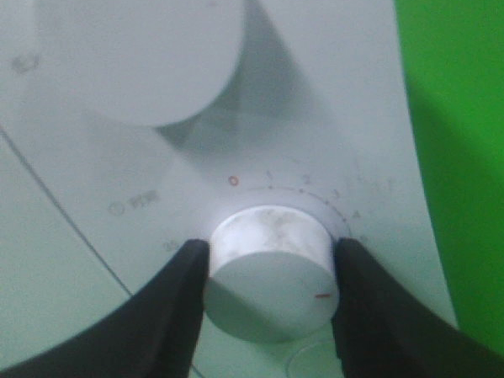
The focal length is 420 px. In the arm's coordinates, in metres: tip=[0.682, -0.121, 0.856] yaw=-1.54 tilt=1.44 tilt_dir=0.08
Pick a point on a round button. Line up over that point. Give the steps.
Round button: at (145, 47)
Going straight down, the gripper lands at: (270, 269)
Offset right in the image: about 0.001 m
Offset up in the image: about -0.011 m (as if seen from straight overhead; perspective puts the point's pixel above the landing spot)
Image right, in the arm's axes = (cos(yaw), sin(yaw)) = (cos(-1.54), sin(-1.54)) = (0.031, -1.000)
Image up, in the arm's axes = (-sin(yaw), cos(yaw)) = (1.000, 0.031)
Move = offset right * image right + offset up * image up = 0.001 * (0.031, -1.000) + (-0.011) * (1.000, 0.031) = (-0.011, -0.001) m
New position = tip + move = (0.682, -0.121) + (-0.011, -0.001) = (0.671, -0.122) m
Distance to move = sqrt((-0.011)^2 + (-0.001)^2) = 0.011 m
Lined up before the move (within 0.02 m)? 0.011 < 0.02, so yes
